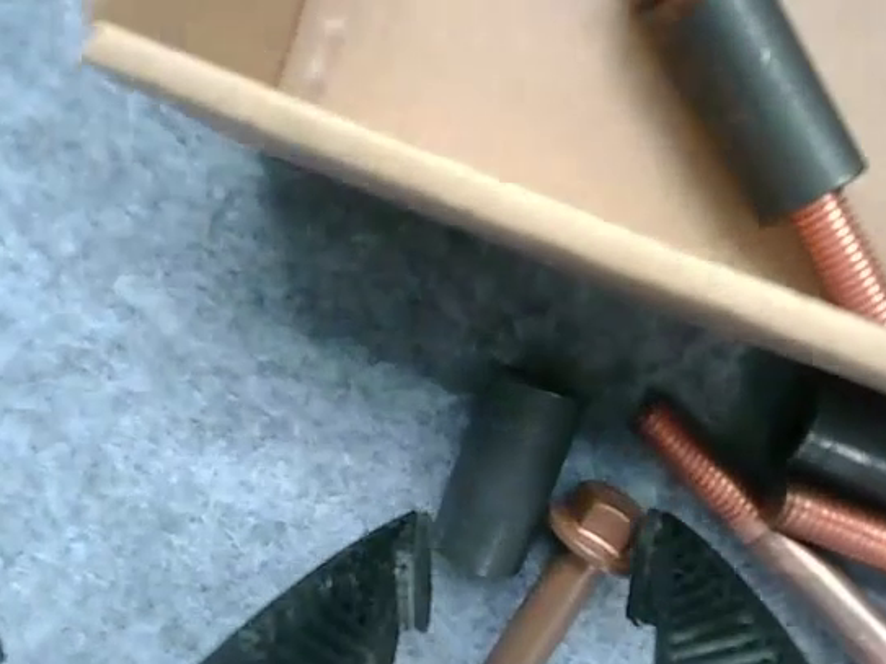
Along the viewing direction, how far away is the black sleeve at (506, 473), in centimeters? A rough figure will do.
12
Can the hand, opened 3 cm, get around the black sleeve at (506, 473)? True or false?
true
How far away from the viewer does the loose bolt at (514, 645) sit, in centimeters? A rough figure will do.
13
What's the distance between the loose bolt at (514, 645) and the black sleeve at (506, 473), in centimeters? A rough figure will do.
3
